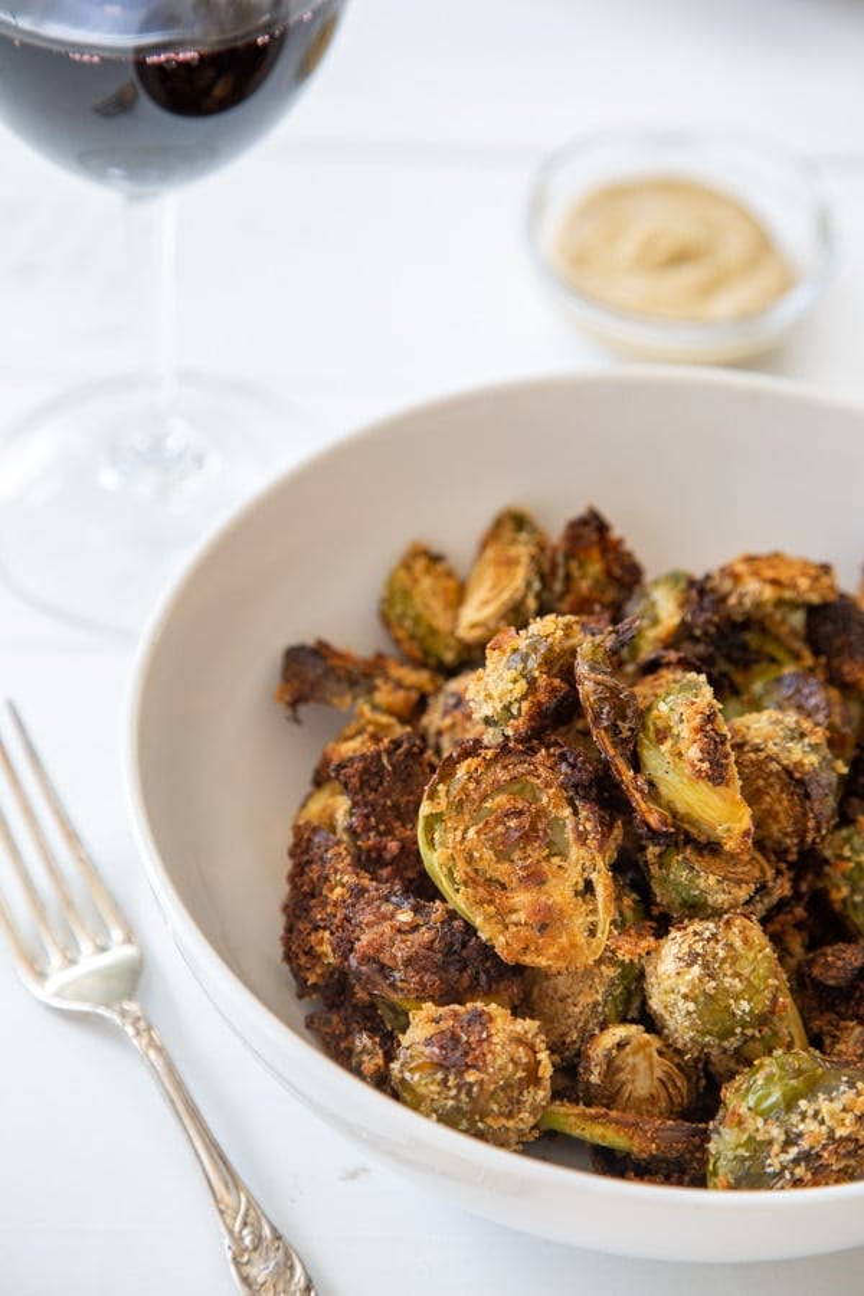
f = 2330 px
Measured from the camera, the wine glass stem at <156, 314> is 53.3 centimeters away.
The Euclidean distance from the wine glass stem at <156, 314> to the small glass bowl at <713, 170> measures 15.0 centimeters.
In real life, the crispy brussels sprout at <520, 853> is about 4.2 centimeters long.
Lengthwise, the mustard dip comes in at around 5.7 centimeters.
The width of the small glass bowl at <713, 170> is 7.5 centimeters.
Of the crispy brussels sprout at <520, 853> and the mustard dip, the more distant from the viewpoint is the mustard dip.
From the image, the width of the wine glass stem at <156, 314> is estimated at 0.7 centimeters.
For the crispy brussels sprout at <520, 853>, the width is 2.9 centimeters.
